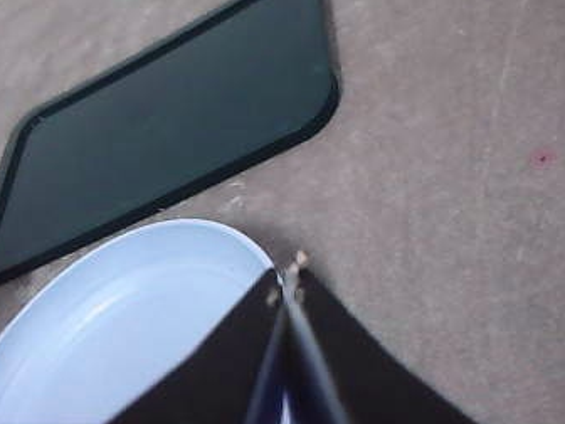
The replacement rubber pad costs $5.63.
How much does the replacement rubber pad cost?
$5.63
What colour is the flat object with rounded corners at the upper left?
Dark green, almost black
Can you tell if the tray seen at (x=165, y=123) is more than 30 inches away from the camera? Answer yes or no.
no
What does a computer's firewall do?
It monitors network traffic and blocks connections that its rules don't allow.
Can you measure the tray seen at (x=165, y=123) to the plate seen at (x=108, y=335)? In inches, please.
approximately 5.6 inches
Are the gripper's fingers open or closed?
The gripper looks closed, with its fingertips together.
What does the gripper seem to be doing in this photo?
It seems to be working at or near the rim of a round dish, though the exact task isn't clear.
